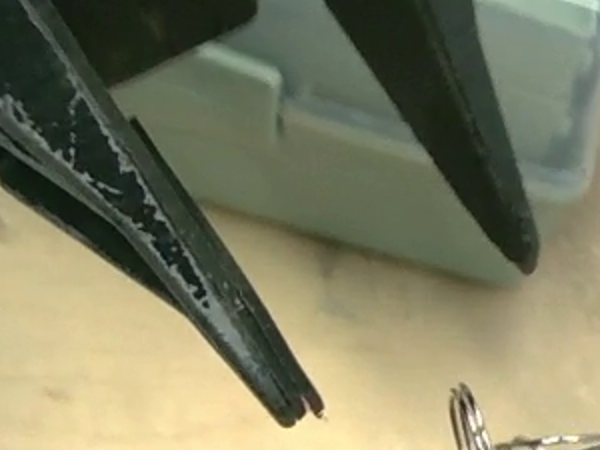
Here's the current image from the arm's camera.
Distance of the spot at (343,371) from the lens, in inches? approx. 19.9 inches
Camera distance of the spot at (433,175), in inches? approx. 19.0 inches
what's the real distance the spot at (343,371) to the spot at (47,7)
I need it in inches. approx. 15.5 inches
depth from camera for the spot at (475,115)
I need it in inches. approx. 5.6 inches
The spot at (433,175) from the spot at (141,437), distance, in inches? approx. 8.2 inches
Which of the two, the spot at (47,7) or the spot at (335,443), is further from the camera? the spot at (335,443)
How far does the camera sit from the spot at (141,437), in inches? approx. 18.6 inches
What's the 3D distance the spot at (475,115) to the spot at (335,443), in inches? approx. 14.2 inches
